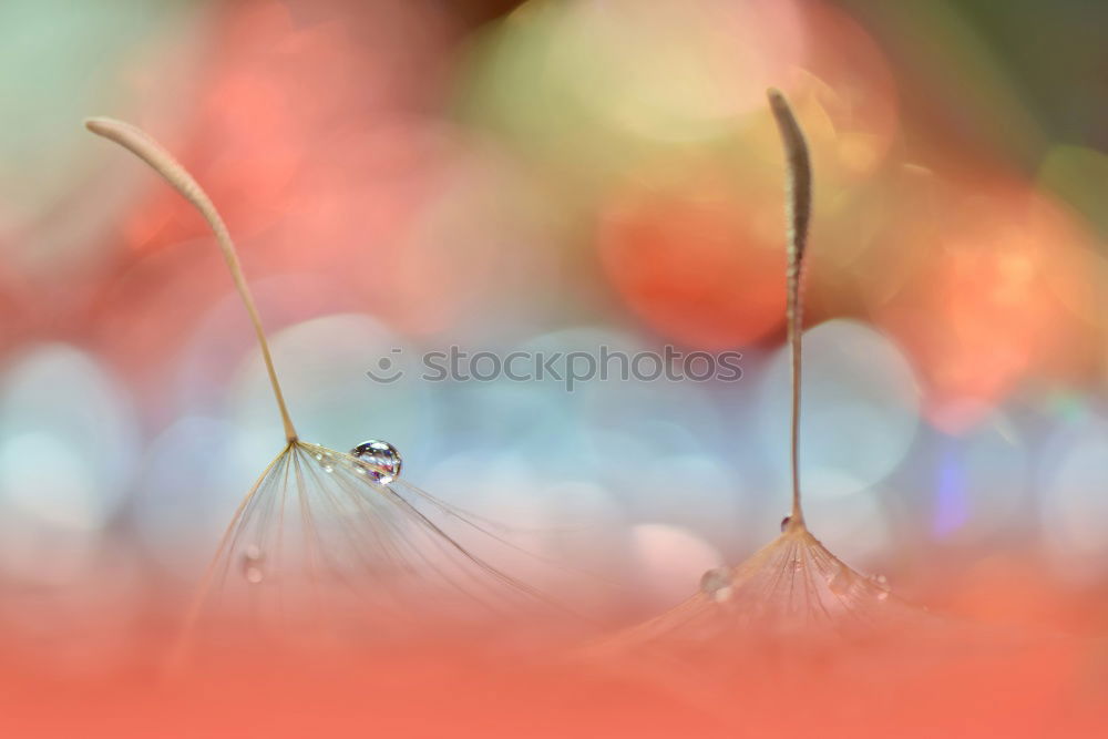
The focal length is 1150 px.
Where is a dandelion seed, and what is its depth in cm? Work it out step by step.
Location: (792, 555)
Endpoints: (775, 630), (783, 99)
Apparent span = √((783 − 775)² + (630 − 99)²) = 531 px
Real span ≈ 1.7 cm
Distance = focal length × real span ÷ apparent span = 1150 × 1.7 ÷ 531 = 3.7 cm
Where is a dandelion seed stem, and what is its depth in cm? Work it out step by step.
Location: (797, 258)
Endpoints: (780, 92), (797, 524)
Apparent span = √((797 − 780)² + (524 − 92)²) = 432 px
Real span ≈ 1.2 cm
Distance = focal length × real span ÷ apparent span = 1150 × 1.2 ÷ 432 = 3.2 cm
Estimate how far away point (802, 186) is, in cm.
3.2
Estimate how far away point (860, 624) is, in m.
0.036
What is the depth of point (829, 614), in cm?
3.6
